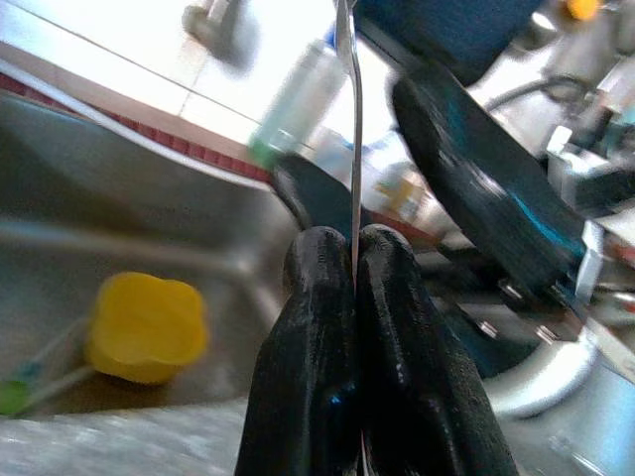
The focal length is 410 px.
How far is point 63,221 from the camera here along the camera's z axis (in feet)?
1.39

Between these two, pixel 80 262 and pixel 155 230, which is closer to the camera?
pixel 80 262

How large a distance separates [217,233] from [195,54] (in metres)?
0.22

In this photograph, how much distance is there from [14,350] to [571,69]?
869mm

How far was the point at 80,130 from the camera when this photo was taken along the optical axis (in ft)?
1.24

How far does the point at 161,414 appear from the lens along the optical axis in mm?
155

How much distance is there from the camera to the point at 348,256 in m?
0.09

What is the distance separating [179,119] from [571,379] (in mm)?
492

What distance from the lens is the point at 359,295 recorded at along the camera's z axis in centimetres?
7.4

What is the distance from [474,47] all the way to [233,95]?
0.33 metres

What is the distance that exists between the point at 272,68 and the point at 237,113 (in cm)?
7.6

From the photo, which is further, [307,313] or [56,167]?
[56,167]

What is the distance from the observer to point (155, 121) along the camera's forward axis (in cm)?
45.8

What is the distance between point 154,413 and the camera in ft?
0.51

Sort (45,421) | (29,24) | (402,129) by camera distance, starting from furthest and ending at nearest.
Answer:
(29,24), (45,421), (402,129)

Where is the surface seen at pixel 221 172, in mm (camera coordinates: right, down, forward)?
(-119, -80, 479)

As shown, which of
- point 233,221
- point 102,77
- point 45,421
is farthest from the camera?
point 233,221

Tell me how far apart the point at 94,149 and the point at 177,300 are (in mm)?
171

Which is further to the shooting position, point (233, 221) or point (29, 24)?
point (233, 221)

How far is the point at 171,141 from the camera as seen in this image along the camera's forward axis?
446 mm

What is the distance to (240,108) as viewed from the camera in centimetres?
55.3

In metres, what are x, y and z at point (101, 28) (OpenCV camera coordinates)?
(-0.228, -0.219, 0.414)

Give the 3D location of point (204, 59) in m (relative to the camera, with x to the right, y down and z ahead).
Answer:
(-0.141, -0.218, 0.484)
